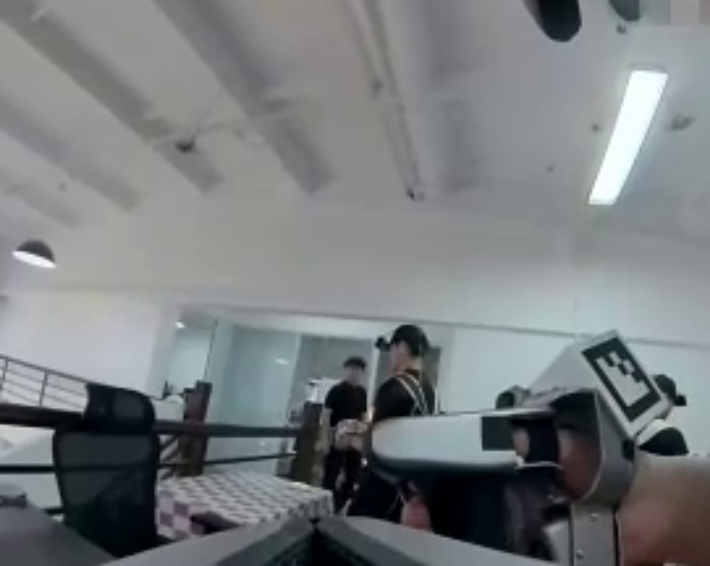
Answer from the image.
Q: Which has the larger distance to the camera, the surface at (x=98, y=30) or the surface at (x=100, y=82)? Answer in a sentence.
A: Of the pair the surface at (x=98, y=30) and the surface at (x=100, y=82), the one farther out is the surface at (x=100, y=82).
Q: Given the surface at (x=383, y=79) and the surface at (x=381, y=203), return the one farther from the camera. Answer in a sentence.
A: Of the surface at (x=383, y=79) and the surface at (x=381, y=203), the more distant from the viewpoint is the surface at (x=381, y=203).
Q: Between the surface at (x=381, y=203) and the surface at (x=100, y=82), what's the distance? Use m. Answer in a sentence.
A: Measured in 3D, the distance from the surface at (x=381, y=203) to the surface at (x=100, y=82) is 3.13 m.
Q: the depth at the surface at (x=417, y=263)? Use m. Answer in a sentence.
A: Seen from the camera, the surface at (x=417, y=263) lies at a depth of 3.94 m.
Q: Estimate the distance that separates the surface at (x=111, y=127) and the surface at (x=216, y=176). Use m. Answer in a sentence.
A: A string stretched from the surface at (x=111, y=127) to the surface at (x=216, y=176) would measure 1.38 m.
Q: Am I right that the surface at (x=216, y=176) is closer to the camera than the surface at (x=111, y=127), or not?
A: No
